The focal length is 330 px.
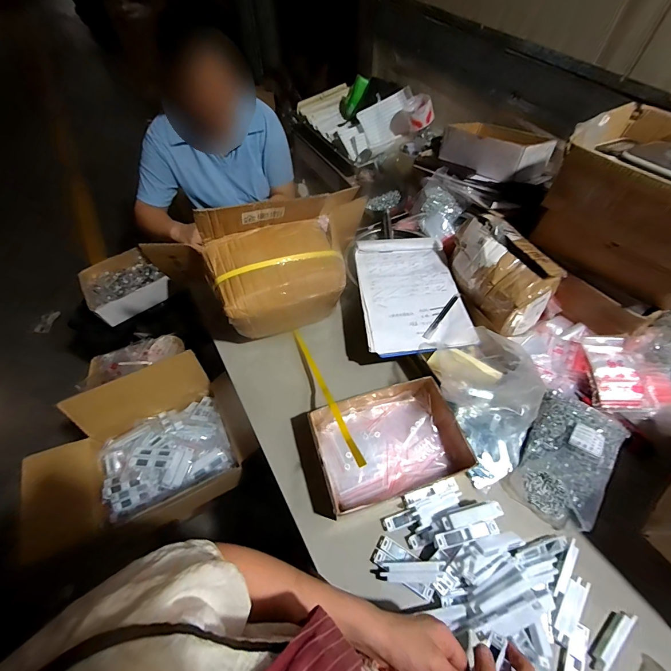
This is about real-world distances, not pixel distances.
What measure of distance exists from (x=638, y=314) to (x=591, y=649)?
0.570 meters

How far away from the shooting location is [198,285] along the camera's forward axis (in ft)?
2.726

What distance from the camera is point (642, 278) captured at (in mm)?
609

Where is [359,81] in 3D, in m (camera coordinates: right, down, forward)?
(0.091, -0.954, 1.224)

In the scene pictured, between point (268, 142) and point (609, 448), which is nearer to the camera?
point (609, 448)

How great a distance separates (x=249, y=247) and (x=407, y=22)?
1095 millimetres

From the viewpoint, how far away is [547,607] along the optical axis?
0.468 meters

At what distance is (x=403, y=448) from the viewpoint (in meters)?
0.590

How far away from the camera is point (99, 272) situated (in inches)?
43.69

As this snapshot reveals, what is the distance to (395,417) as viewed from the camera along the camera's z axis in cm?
61.6

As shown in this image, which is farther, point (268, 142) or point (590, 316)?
point (268, 142)

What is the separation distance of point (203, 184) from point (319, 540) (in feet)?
3.308

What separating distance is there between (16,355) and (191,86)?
169.1 cm

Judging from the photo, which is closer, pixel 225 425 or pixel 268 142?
pixel 225 425

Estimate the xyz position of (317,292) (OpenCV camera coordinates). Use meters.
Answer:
(-0.035, -0.082, 0.630)

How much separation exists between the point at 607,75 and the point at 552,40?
152 mm

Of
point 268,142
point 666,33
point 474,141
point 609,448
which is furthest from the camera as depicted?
point 268,142

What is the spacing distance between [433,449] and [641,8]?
920 millimetres

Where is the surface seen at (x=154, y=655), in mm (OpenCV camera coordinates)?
(-95, 168, 171)

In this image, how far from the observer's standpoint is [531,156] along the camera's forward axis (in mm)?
793

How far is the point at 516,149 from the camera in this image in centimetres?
78.3

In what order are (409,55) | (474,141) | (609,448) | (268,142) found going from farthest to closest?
(409,55), (268,142), (474,141), (609,448)

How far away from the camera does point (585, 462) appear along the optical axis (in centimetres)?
55.0
